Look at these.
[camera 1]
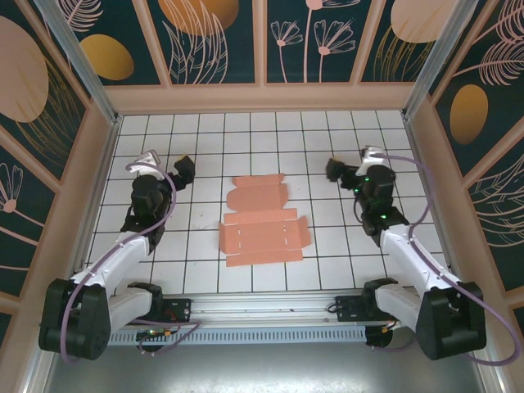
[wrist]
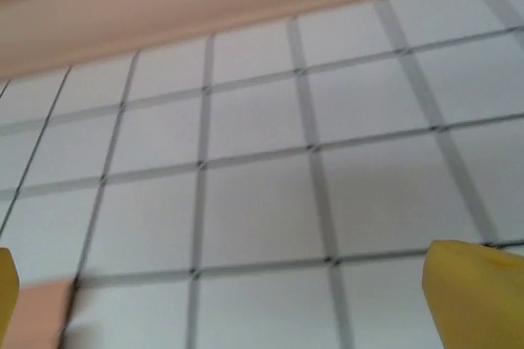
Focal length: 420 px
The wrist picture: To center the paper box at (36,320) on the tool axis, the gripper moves 137 mm to the left and 214 mm down.
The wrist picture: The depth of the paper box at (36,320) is 320 mm.
